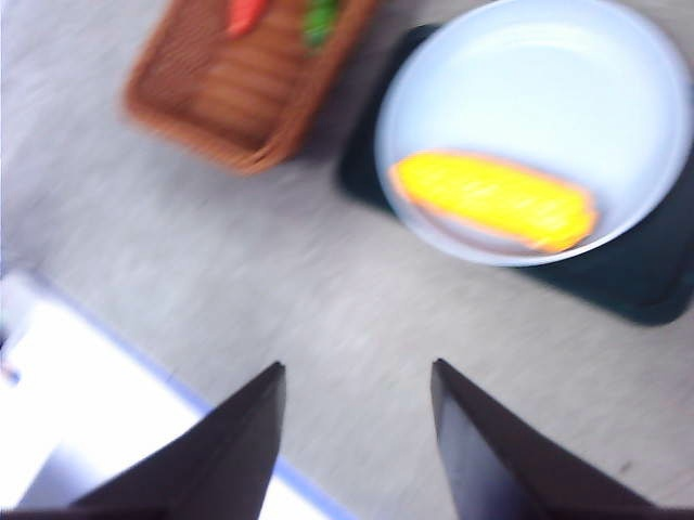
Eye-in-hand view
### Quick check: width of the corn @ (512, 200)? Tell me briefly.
The real-world width of the corn @ (512, 200) is close to 48mm.

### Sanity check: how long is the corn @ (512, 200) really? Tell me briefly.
The maximum extent of the corn @ (512, 200) is roughly 135mm.

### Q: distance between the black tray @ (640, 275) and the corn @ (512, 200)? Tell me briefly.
The actual distance between the black tray @ (640, 275) and the corn @ (512, 200) is close to 93mm.

